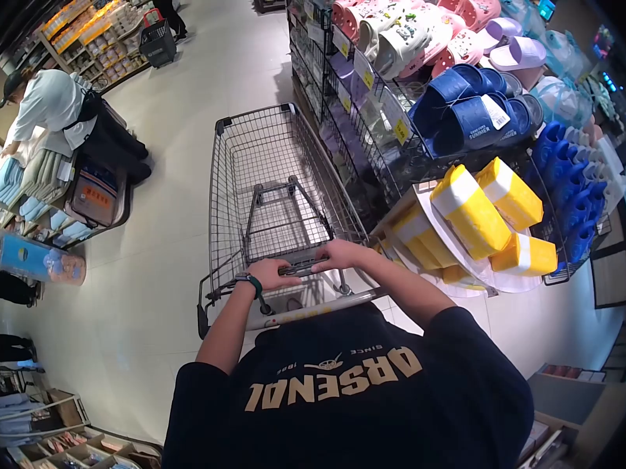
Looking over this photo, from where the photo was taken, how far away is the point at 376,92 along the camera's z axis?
60.6cm

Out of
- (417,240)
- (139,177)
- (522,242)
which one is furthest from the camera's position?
(139,177)

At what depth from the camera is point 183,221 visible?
5.294 feet

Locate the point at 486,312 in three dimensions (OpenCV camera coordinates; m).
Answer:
(1.288, 0.567, 1.371)

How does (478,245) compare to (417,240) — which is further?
(417,240)

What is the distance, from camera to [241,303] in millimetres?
471

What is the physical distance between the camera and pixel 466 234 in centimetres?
48.1

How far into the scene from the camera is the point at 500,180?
0.457m

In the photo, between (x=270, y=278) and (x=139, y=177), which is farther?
(x=139, y=177)

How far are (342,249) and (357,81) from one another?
2.169 ft

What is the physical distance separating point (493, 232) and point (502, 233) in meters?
0.027

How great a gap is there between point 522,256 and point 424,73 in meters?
0.737

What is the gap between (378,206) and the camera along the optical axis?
111.0 centimetres

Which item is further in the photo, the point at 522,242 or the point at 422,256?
the point at 422,256

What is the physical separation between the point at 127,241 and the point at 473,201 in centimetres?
206.1

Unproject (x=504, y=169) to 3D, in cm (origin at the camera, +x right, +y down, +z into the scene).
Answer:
(49.7, -16.8, 45.8)

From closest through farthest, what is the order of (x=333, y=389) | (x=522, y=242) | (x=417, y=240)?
(x=333, y=389), (x=522, y=242), (x=417, y=240)

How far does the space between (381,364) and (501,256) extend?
447mm

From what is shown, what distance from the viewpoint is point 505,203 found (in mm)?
478

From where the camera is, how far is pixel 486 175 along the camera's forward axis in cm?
50.6

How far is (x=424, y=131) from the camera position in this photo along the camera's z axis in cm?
53.0

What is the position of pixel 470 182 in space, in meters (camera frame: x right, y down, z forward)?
(0.360, -0.118, 0.454)

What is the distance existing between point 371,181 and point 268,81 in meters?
1.510
